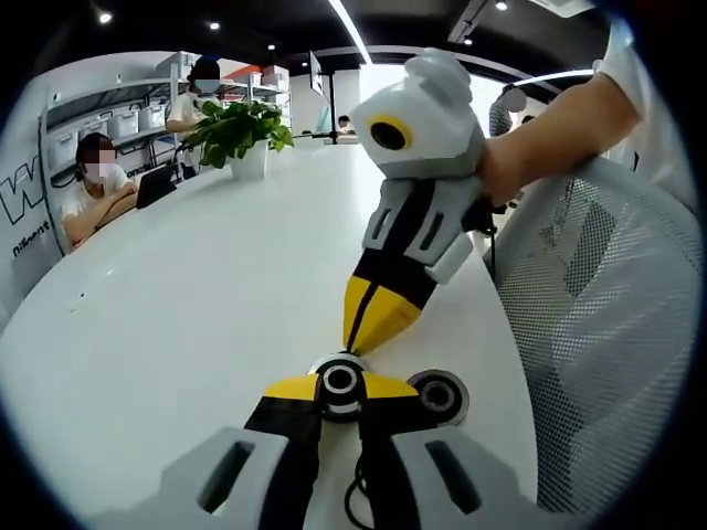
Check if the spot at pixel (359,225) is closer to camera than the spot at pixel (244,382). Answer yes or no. no
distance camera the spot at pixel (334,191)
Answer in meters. 0.498
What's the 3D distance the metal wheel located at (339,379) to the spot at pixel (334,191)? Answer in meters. 0.442
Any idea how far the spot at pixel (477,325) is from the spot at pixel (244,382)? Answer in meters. 0.190
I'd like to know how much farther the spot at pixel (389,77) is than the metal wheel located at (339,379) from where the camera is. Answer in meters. 3.711
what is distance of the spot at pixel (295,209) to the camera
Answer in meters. 0.411
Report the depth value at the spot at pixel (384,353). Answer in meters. 0.160
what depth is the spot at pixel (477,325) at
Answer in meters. 0.176
